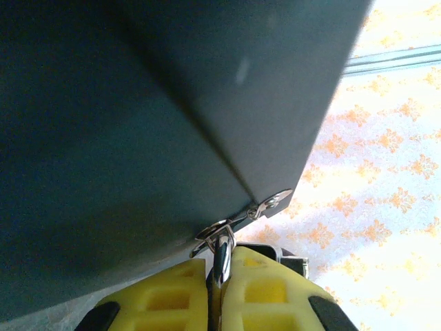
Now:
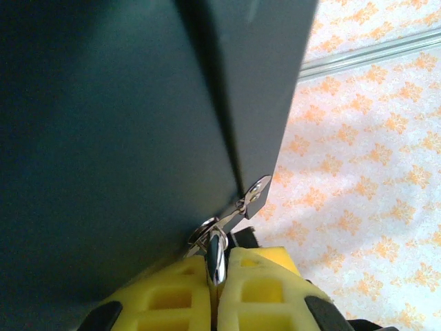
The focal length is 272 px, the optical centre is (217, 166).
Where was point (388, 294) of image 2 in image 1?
[409, 313]
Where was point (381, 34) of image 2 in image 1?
out of view
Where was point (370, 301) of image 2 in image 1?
[387, 316]
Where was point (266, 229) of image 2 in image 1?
[289, 227]
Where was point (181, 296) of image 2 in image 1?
on the gripper
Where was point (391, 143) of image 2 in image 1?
[438, 156]
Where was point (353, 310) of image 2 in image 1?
[368, 321]
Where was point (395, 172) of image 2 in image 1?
[437, 187]
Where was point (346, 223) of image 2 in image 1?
[375, 233]
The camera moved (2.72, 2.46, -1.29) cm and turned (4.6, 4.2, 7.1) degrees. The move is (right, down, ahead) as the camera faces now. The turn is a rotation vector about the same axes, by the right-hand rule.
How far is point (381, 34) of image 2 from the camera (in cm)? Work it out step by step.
Match in image 1: out of view, so can't triangulate
Depth ~ 67.0 cm
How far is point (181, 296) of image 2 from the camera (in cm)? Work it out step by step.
Match in image 1: it moves with the camera, so can't triangulate
Depth ~ 7.2 cm
